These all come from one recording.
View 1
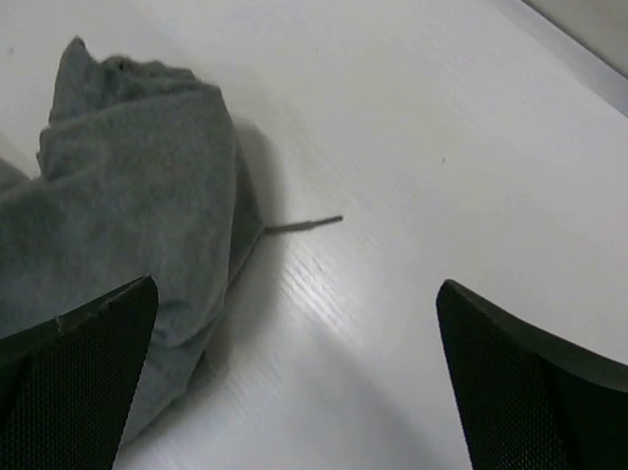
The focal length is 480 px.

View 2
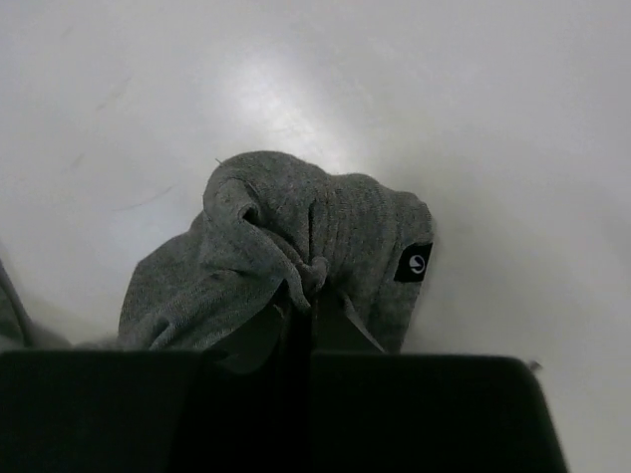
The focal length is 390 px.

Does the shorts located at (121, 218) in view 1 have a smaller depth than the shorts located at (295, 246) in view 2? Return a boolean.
False
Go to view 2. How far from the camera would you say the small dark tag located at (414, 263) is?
Approx. 0.16 m
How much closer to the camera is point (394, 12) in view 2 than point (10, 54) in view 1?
0.23 m
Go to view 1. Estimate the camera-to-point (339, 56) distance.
Approx. 0.35 m
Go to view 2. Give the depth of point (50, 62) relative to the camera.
Approx. 0.19 m
